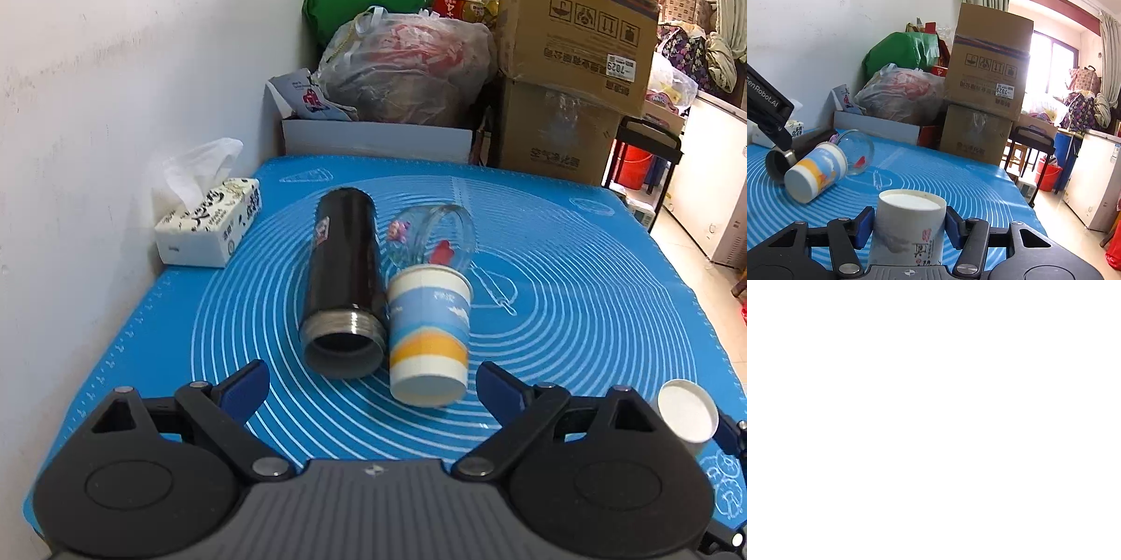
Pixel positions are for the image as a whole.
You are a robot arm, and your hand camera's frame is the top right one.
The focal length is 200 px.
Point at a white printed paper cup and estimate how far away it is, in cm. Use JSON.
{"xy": [908, 234], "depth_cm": 10.7}
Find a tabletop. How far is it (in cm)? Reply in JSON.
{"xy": [964, 180], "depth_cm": 43.8}
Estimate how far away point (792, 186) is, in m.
0.23
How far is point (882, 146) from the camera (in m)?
0.57
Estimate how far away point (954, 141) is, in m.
0.70
